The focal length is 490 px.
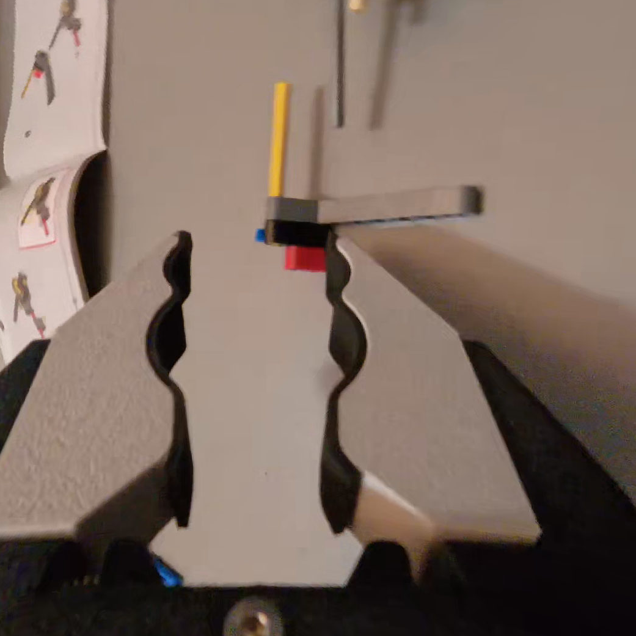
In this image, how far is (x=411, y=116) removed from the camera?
0.523ft

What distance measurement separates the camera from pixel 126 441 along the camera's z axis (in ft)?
0.237

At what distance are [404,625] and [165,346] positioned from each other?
0.066 meters

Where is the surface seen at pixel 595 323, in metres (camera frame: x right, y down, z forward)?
(0.069, 0.001, 0.136)

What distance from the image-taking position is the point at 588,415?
5.38 inches

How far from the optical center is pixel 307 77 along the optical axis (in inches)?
7.07

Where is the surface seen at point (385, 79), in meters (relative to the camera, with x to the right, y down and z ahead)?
(0.021, -0.080, 0.164)

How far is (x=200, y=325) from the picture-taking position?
20.8cm

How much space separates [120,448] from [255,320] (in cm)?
12.3

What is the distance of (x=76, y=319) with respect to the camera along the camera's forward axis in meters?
0.095

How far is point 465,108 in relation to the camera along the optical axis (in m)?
0.151

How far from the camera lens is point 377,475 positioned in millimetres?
72

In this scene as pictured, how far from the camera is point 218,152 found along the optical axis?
0.666 feet

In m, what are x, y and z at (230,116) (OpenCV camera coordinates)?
(-0.038, -0.085, 0.199)
